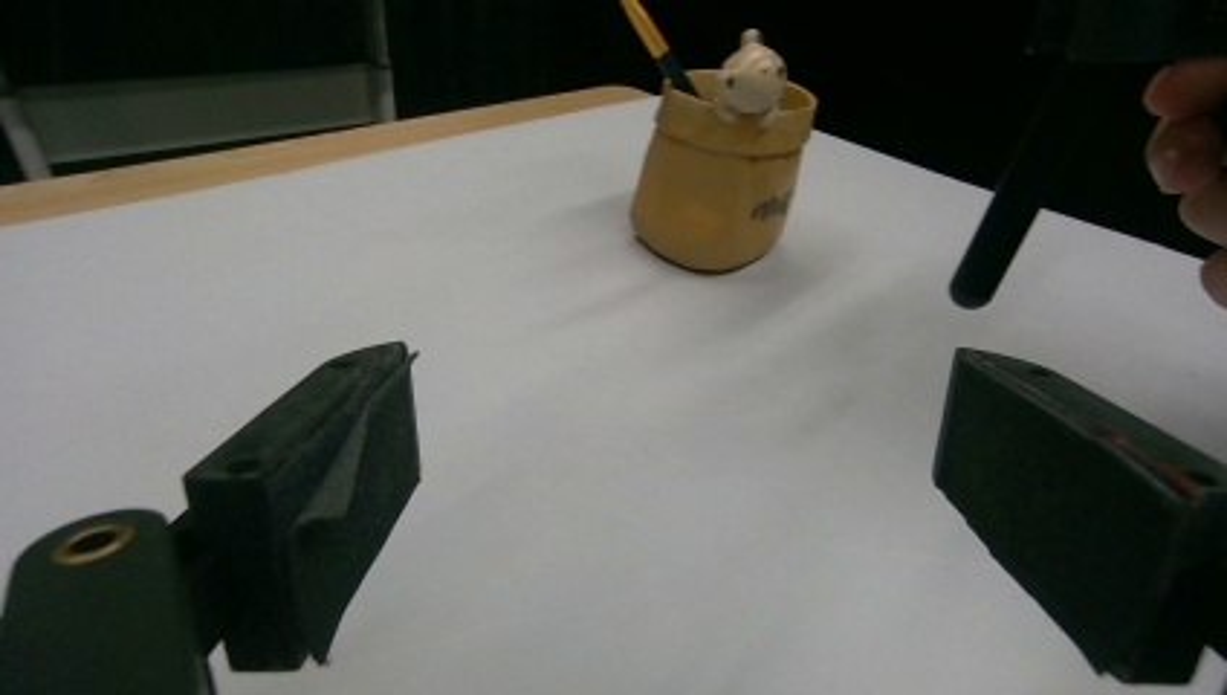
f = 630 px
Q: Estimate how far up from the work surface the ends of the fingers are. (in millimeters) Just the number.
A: 80
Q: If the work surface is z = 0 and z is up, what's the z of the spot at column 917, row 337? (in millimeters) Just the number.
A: 0
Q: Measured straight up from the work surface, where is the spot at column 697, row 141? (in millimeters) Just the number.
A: 63
